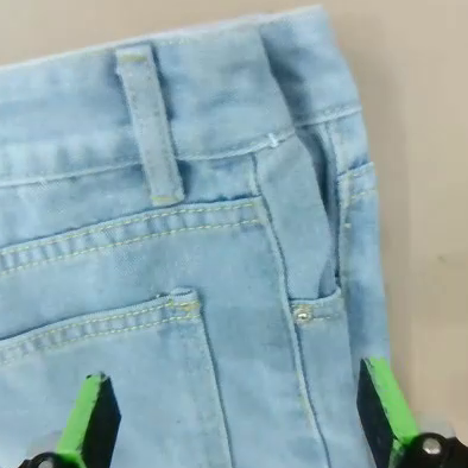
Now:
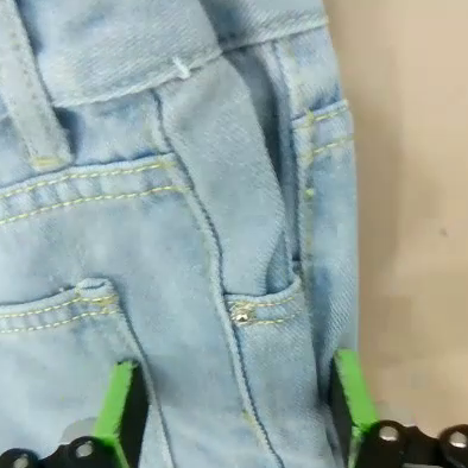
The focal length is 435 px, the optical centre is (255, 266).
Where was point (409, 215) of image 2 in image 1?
[415, 244]
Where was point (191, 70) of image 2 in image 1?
[278, 142]
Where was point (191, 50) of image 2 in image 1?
[279, 128]
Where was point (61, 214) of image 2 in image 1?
[167, 239]
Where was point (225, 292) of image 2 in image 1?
[289, 298]
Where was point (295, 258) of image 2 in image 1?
[336, 274]
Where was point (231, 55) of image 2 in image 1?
[297, 131]
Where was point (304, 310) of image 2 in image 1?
[344, 312]
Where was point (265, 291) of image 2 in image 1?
[319, 296]
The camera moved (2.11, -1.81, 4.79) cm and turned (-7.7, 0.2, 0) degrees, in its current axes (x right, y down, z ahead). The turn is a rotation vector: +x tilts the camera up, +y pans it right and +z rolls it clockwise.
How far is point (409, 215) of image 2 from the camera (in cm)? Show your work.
Same point in image 1: (415, 244)
Lens distortion: too large to triangulate
Estimated depth: about 13.9 cm
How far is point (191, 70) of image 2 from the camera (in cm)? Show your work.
Same point in image 1: (278, 142)
Lens distortion: too large to triangulate
Estimated depth: about 8.8 cm
